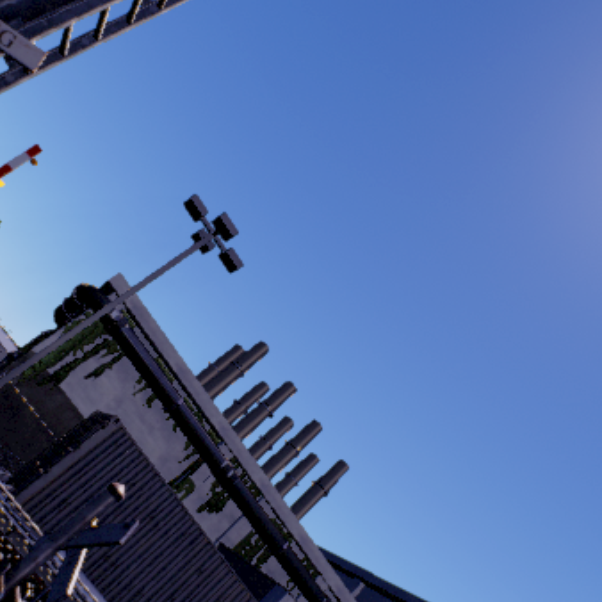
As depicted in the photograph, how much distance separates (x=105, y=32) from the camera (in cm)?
674

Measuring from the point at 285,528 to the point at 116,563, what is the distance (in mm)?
22230

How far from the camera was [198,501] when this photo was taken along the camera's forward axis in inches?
1165

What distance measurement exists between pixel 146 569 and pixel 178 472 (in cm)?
1894

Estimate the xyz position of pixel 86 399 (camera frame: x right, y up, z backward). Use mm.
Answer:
(-11074, -5106, -27622)

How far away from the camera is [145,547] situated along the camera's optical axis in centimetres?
1136

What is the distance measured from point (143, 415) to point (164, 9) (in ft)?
81.5

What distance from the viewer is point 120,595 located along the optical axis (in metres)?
10.9

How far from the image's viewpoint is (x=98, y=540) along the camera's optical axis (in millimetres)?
2771

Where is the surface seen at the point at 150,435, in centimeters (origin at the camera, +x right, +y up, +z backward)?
(-815, -722, -2903)

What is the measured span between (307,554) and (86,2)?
3134 cm

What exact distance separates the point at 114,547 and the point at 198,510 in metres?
19.6

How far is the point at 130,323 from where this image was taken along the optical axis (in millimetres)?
29229

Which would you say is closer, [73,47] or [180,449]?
[73,47]

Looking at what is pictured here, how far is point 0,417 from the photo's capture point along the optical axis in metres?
25.5

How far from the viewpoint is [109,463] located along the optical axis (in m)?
11.2

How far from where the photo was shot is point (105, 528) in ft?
9.42

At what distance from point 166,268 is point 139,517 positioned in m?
6.86

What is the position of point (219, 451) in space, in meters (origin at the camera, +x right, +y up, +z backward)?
(-4.48, -8.08, -29.38)

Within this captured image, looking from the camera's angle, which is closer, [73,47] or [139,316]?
[73,47]
